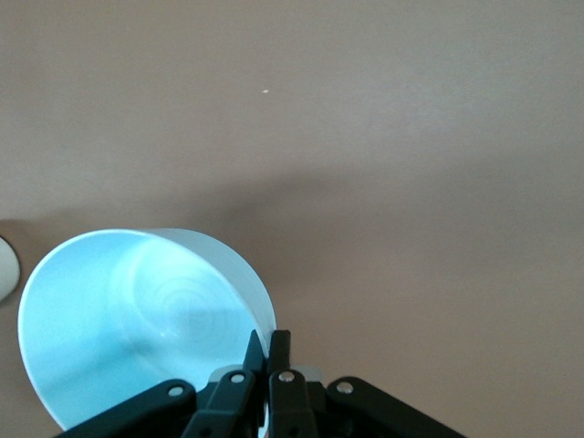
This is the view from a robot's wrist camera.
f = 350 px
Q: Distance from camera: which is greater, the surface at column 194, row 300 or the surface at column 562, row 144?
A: The surface at column 562, row 144.
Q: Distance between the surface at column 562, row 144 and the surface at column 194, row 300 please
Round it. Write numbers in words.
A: Thirty-nine centimetres.
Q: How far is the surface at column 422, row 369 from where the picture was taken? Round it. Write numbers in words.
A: Forty-three centimetres.
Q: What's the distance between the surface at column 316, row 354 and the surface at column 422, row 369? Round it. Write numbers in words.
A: Thirteen centimetres.
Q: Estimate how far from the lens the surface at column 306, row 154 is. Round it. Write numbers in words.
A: Forty centimetres.
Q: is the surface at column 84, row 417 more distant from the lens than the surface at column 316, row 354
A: Nope.
